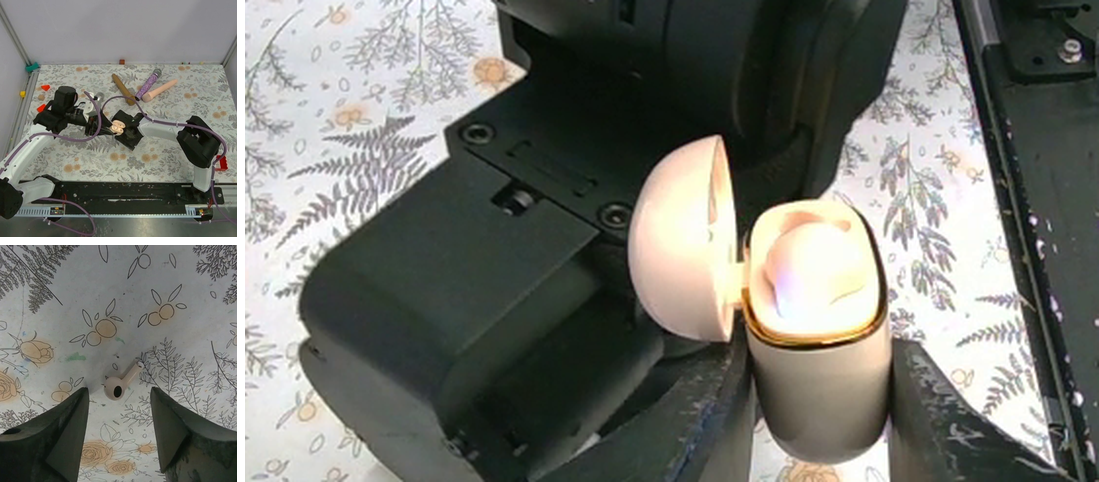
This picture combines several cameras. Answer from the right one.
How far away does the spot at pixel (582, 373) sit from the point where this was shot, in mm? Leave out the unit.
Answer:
181
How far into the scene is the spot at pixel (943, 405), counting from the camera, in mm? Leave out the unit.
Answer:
100
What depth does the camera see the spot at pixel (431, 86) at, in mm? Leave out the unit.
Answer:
518
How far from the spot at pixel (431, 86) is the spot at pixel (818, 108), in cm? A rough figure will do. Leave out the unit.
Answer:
39
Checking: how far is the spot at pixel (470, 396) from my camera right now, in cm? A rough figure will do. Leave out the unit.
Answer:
16
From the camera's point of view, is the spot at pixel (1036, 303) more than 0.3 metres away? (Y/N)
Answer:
Y
